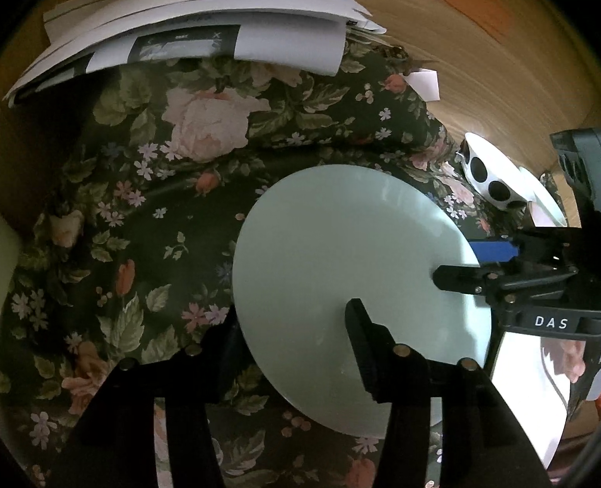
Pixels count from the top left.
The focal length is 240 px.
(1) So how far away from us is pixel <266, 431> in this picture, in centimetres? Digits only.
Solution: 8.9
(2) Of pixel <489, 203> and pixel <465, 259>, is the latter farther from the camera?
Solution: No
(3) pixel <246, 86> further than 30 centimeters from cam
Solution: No
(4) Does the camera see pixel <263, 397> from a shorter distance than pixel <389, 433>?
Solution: No
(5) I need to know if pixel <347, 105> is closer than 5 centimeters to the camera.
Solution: No
